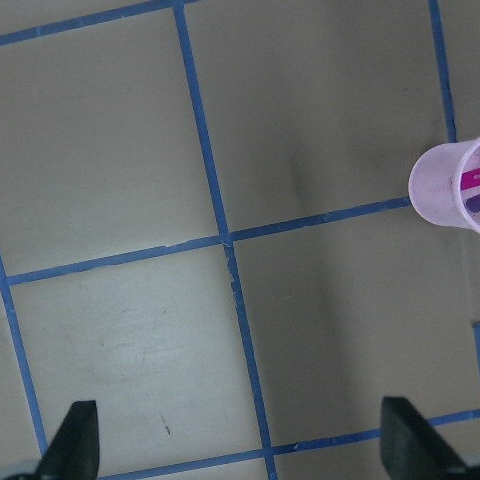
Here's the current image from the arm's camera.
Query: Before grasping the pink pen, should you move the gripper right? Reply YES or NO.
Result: YES
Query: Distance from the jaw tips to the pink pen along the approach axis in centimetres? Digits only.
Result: 26.6
